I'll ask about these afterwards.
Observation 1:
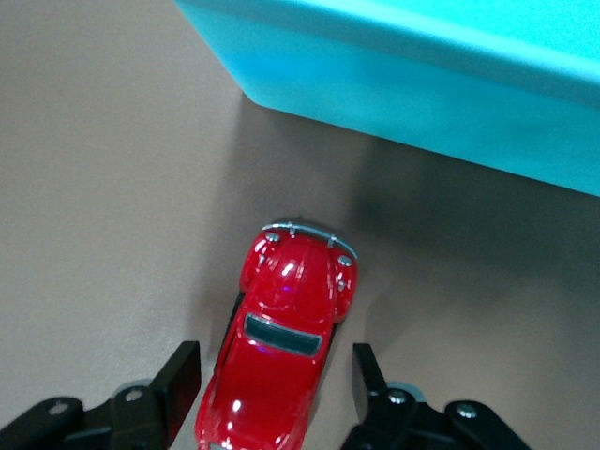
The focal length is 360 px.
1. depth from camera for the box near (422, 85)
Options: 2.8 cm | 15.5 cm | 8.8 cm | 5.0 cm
8.8 cm
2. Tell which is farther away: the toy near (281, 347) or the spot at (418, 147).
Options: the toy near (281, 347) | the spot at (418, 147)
the spot at (418, 147)
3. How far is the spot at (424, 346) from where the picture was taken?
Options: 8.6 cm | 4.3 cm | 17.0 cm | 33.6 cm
17.0 cm
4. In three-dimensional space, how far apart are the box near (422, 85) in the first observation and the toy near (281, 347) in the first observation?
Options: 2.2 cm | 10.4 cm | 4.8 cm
10.4 cm
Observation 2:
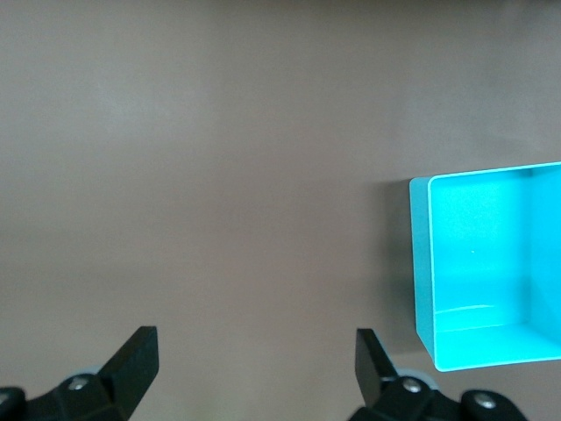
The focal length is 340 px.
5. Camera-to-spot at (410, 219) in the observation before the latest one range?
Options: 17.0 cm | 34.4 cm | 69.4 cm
17.0 cm
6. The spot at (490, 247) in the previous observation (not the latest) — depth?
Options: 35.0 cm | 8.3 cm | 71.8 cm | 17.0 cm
17.0 cm
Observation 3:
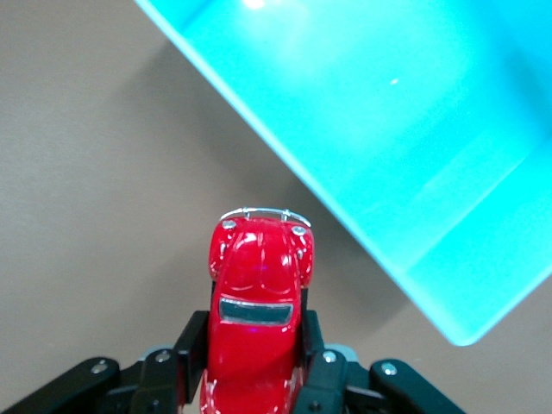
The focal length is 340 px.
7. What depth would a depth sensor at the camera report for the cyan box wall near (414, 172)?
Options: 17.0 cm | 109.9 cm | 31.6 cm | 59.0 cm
31.6 cm
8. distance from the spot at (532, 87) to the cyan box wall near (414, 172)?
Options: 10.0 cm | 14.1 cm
14.1 cm
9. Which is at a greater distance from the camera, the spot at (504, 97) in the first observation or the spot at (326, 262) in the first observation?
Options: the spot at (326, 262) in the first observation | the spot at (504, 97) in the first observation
the spot at (326, 262) in the first observation
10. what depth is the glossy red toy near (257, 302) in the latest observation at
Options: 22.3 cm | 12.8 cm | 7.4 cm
12.8 cm
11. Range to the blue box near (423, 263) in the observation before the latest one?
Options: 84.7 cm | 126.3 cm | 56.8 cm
56.8 cm
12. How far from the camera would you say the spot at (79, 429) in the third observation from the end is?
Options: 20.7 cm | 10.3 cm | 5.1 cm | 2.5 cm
10.3 cm
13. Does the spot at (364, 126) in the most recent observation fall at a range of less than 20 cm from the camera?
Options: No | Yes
No
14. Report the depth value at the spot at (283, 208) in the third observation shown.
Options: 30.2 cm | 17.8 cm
30.2 cm
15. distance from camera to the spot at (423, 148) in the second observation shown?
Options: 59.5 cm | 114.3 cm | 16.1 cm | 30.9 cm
59.5 cm
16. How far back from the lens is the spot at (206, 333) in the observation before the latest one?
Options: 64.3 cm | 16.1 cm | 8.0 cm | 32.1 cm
64.3 cm
